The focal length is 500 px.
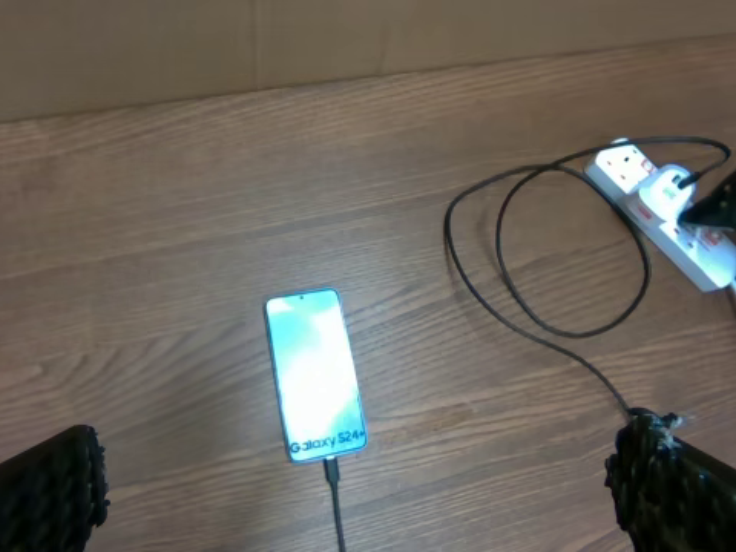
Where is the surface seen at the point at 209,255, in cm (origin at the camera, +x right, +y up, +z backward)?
(-16.1, 2.1, -49.7)

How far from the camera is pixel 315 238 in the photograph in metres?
0.52

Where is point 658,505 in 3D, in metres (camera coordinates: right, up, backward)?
(0.047, -0.038, -0.083)

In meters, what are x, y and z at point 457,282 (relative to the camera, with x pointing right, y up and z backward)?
(0.095, -0.007, -0.542)

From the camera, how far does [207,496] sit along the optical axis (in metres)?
0.44

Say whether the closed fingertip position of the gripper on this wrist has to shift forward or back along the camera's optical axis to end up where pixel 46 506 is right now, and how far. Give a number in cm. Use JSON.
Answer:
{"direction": "back", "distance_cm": 2.2}

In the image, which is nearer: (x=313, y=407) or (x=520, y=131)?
(x=313, y=407)

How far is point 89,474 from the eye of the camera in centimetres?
8.5

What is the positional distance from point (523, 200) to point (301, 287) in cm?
27.9

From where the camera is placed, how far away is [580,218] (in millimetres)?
594

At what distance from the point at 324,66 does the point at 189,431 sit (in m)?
0.41

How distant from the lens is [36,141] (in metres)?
0.49

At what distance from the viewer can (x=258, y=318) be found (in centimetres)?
49.0

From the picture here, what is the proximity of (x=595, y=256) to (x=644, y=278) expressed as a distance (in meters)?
0.06

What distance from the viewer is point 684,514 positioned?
77mm

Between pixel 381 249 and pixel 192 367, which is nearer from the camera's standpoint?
pixel 192 367

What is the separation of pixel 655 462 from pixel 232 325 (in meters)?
0.44

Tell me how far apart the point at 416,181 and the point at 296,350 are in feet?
0.76

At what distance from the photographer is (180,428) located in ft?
1.47

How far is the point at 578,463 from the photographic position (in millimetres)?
515

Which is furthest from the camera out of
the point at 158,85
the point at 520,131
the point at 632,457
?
the point at 520,131

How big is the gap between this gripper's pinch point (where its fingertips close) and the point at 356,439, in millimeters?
393

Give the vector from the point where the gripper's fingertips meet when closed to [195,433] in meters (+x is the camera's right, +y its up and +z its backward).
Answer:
(-0.154, -0.111, -0.355)

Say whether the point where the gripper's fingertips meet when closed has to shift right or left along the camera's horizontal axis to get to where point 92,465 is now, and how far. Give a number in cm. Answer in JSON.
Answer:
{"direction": "left", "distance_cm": 4.4}

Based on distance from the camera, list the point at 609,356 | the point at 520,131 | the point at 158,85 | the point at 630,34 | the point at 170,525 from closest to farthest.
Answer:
the point at 170,525, the point at 158,85, the point at 609,356, the point at 520,131, the point at 630,34

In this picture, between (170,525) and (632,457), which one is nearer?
(632,457)

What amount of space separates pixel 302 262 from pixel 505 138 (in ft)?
0.95
